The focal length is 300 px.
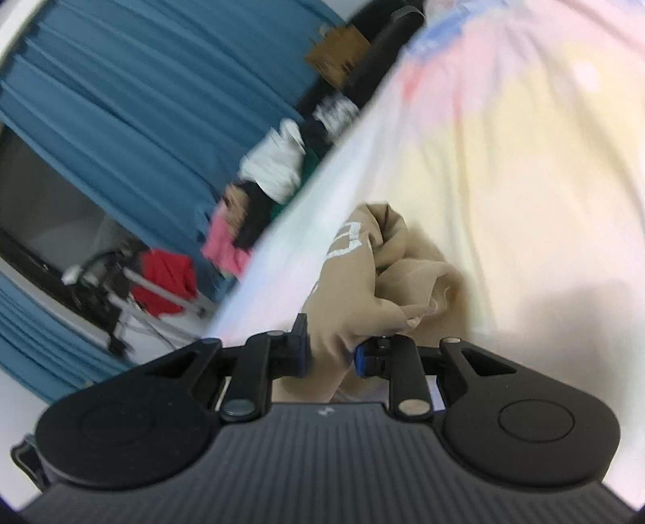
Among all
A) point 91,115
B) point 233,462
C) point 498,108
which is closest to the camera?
point 233,462

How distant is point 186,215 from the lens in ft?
4.465

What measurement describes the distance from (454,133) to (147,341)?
181.8 cm

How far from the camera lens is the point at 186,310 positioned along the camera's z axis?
3.899ft

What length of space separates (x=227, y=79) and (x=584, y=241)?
1579 millimetres

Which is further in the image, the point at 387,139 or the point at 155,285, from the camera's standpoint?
the point at 155,285

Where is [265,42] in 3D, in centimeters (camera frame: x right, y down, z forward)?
(-33.1, -110.7, 128.2)

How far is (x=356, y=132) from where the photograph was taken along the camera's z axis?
500mm

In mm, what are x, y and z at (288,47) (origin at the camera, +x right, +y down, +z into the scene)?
(-218, -1103, 1333)

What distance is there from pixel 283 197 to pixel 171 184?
663 mm

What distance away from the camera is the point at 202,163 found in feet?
4.418

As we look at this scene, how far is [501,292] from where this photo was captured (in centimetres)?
18.6

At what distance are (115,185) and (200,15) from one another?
0.980 m

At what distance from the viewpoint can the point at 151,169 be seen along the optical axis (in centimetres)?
123.4

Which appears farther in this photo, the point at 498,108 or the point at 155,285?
the point at 155,285

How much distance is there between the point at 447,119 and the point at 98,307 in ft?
6.515

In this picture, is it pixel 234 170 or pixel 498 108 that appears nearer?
pixel 498 108

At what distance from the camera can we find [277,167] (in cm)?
103.9

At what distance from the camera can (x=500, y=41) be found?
0.290 meters

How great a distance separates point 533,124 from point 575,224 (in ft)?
0.382

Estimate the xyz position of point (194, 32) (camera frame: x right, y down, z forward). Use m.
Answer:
(-0.690, -1.133, 1.118)

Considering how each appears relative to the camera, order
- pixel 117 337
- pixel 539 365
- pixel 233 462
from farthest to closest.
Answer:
pixel 117 337, pixel 539 365, pixel 233 462

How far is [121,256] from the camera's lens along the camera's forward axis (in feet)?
3.490
